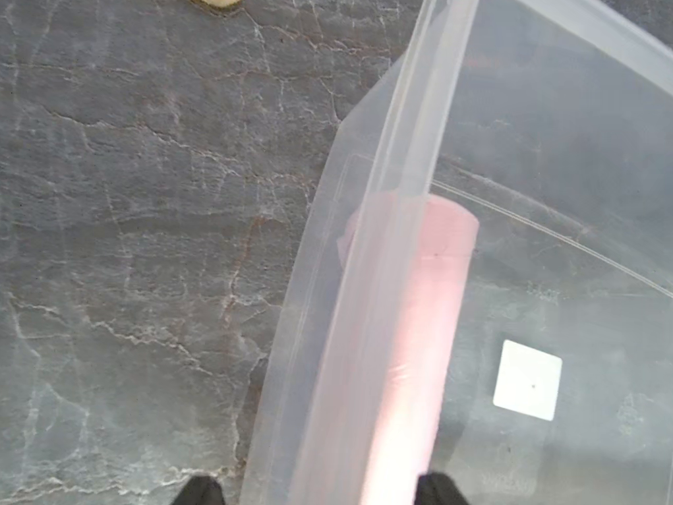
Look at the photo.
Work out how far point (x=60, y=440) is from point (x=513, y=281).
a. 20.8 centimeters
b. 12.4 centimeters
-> a. 20.8 centimeters
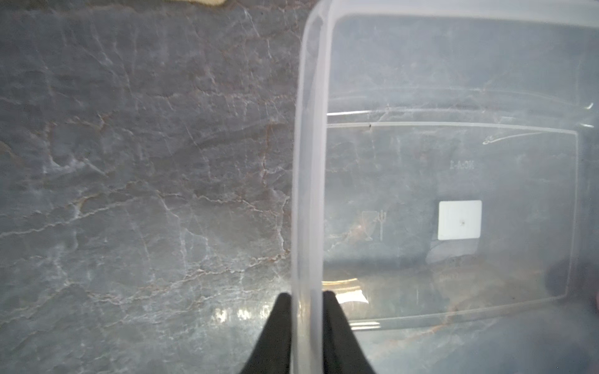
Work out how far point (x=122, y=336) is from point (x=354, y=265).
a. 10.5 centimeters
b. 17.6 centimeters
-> b. 17.6 centimeters
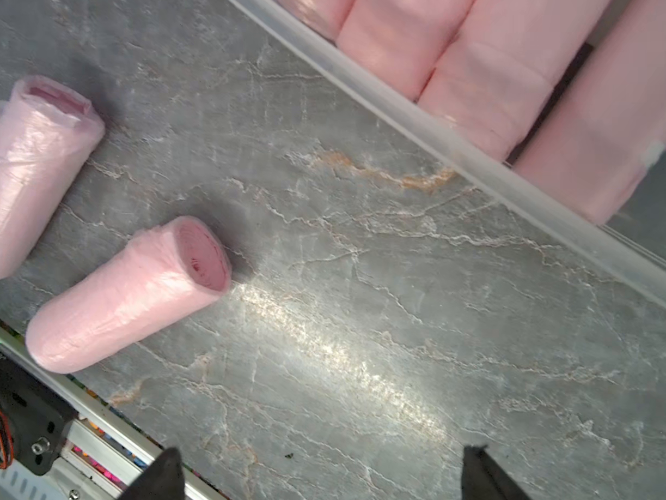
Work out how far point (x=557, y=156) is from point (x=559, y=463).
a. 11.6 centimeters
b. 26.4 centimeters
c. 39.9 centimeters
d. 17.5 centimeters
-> d. 17.5 centimeters
